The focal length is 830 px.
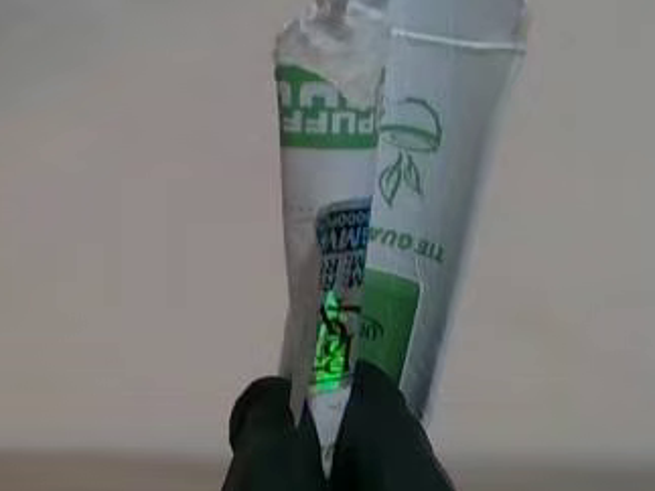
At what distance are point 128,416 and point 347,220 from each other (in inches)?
17.71

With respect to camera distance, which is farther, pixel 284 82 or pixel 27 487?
pixel 27 487

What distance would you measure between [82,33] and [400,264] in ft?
2.719

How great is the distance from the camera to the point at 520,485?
49.8 cm

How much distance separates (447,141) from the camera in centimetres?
10.0

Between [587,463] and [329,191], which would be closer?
[329,191]

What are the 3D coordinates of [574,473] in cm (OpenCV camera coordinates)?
(14.5, 13.5, 49.8)

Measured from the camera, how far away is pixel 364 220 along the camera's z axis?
0.093 m

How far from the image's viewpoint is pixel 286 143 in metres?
0.092

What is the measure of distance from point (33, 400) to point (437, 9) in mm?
484

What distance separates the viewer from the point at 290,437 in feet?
0.271

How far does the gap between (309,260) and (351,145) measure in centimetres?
1.3

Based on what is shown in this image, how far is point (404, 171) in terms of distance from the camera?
101 mm

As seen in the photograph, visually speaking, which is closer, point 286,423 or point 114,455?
point 286,423

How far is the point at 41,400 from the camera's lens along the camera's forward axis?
1.698ft

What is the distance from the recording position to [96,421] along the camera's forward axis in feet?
1.663

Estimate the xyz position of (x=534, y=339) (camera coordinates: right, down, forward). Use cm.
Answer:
(13.5, 6.2, 55.5)

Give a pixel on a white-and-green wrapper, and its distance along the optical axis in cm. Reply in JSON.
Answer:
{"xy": [384, 177], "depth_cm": 10.1}
